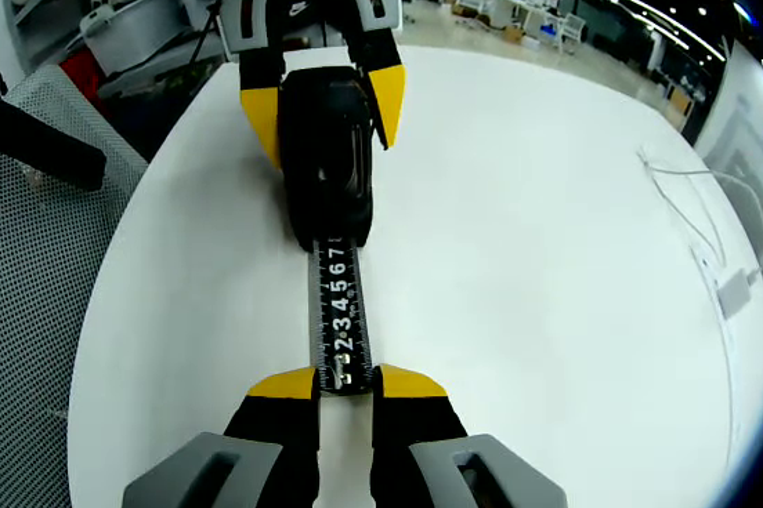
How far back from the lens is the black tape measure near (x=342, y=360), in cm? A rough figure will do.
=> Maybe 12 centimeters.
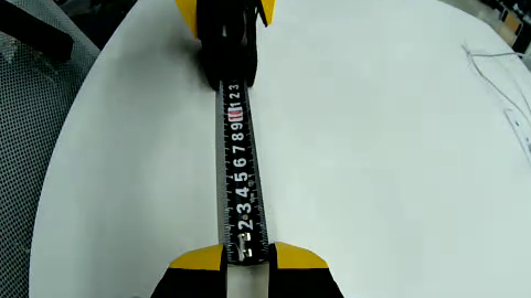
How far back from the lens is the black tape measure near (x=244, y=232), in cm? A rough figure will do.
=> Maybe 12 centimeters.
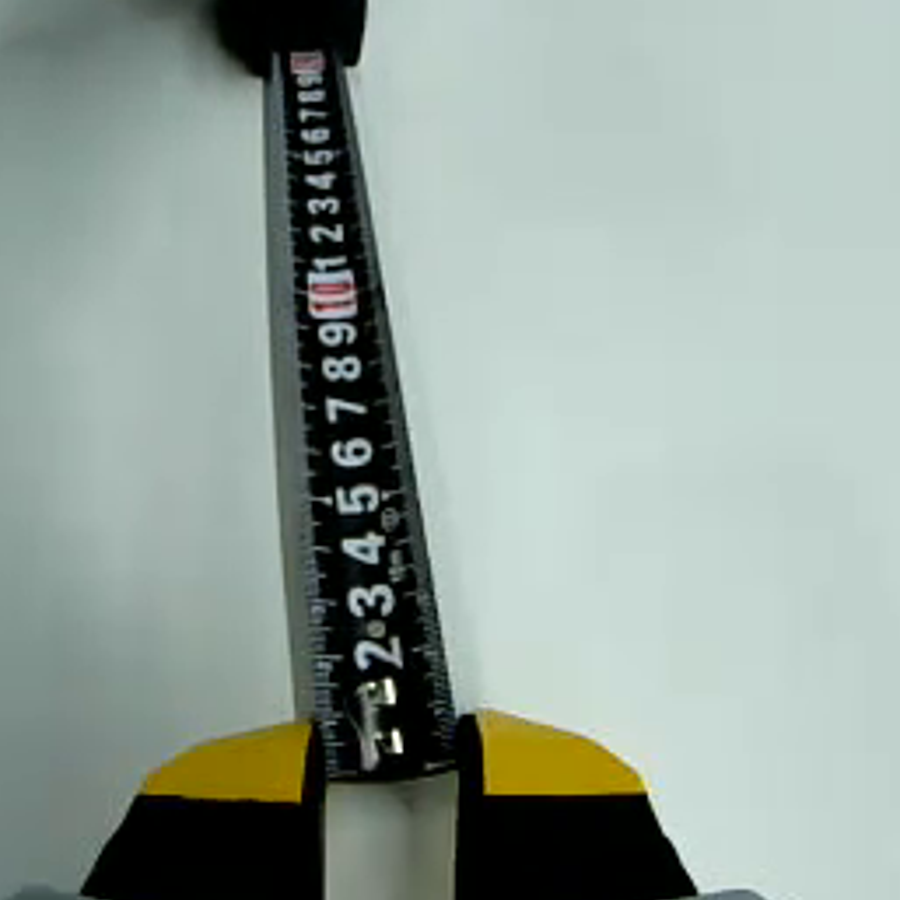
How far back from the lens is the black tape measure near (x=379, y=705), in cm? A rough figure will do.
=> Maybe 12 centimeters.
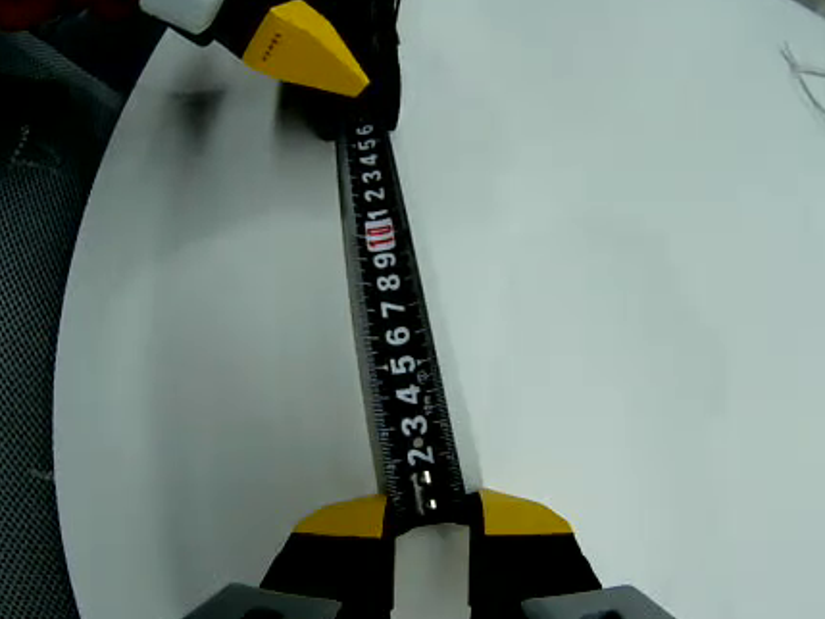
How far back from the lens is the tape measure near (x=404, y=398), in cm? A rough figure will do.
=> Maybe 11 centimeters.
